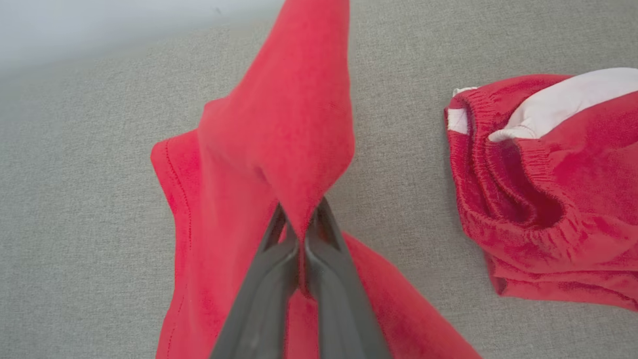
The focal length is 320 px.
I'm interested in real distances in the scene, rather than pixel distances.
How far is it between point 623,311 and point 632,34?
222 millimetres

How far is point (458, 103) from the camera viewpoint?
0.737 ft

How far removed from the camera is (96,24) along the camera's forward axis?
452mm

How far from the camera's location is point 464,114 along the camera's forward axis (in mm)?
222

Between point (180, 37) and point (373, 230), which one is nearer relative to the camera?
point (373, 230)

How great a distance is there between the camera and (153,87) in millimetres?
310

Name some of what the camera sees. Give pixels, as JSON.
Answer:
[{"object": "red knit garment", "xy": [282, 102]}]

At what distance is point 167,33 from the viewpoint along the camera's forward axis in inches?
18.86

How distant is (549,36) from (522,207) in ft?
0.552

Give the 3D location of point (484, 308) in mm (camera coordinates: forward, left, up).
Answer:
(209, -105, -82)

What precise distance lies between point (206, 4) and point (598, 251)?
49.3 cm

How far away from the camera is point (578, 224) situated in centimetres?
15.6

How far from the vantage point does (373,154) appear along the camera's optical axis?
9.67 inches

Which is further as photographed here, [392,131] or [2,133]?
[2,133]

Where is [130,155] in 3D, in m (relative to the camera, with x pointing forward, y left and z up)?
(0.283, 0.169, 0.021)

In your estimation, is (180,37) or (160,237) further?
(180,37)

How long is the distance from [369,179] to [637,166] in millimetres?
149

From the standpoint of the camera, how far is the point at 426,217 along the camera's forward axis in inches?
8.94
